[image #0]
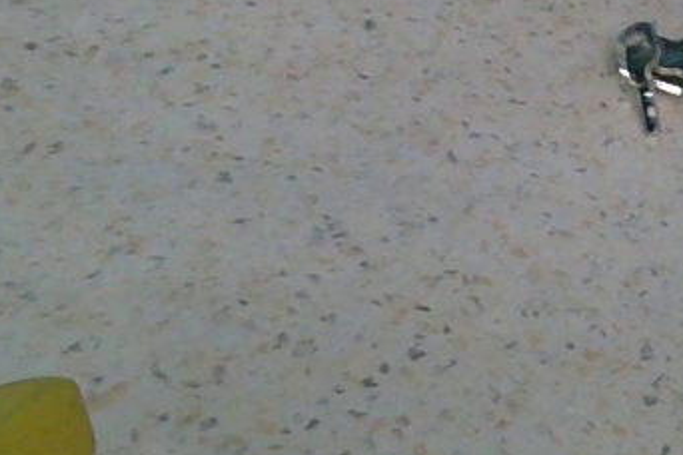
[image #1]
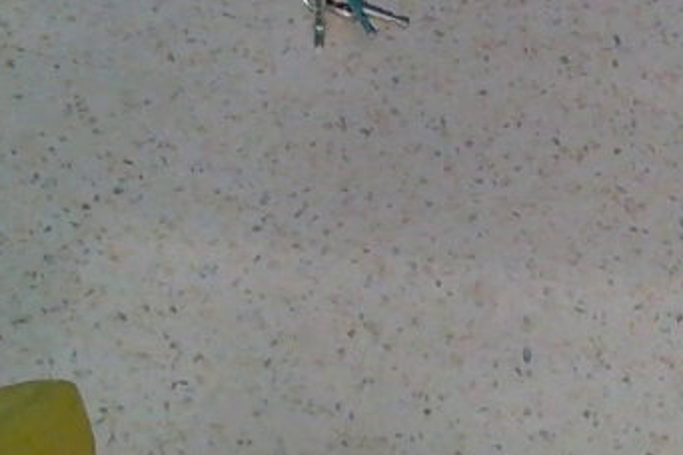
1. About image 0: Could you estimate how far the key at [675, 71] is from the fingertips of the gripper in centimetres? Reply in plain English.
16.1 cm in a straight line.
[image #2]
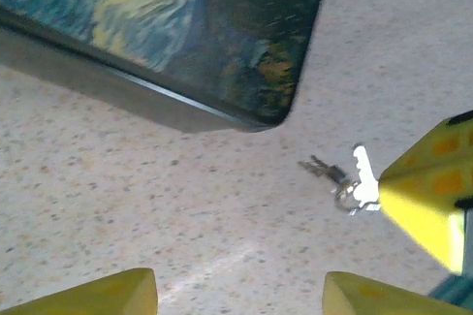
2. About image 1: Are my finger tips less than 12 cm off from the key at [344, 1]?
No
